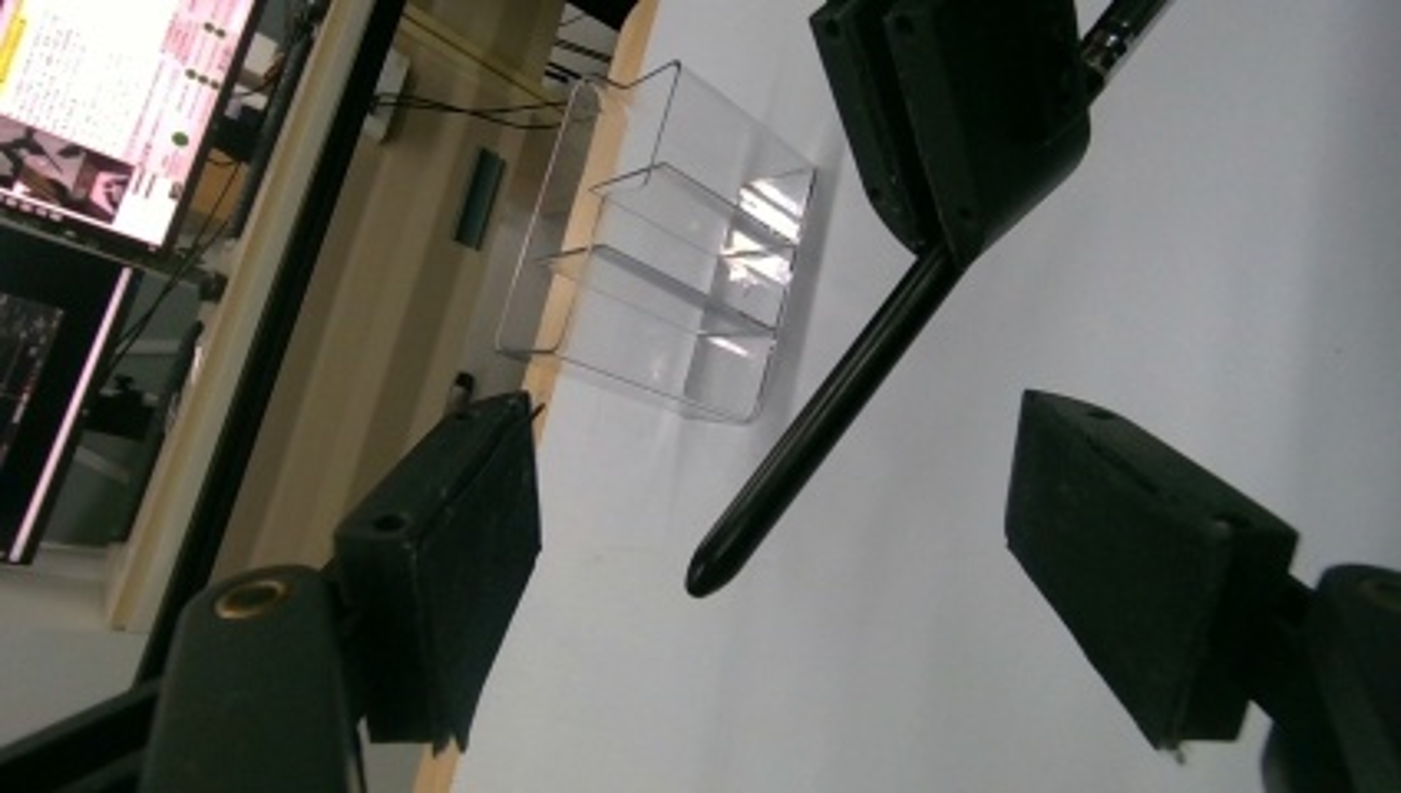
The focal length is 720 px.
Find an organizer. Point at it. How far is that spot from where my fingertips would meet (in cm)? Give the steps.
Where the fingertips would meet: at (767, 436), depth ≈ 11.2 cm
Organizer: at (655, 269), depth ≈ 27.6 cm
Ahead = object depth - fingertip depth = 27.6 - 11.2 = 16.4 cm
Right of the fingertips ≈ -2.7 cm
Down from the fingertips ≈ -5.5 cm
Straight-line distance = sqrt(ahead^2 + right^2 + down^2) = sqrt(16.4^2 + (-2.7)^2 + (-5.5)^2) = 17.5 cm
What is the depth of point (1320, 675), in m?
0.057
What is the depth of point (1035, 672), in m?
0.199
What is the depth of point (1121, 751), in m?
0.178
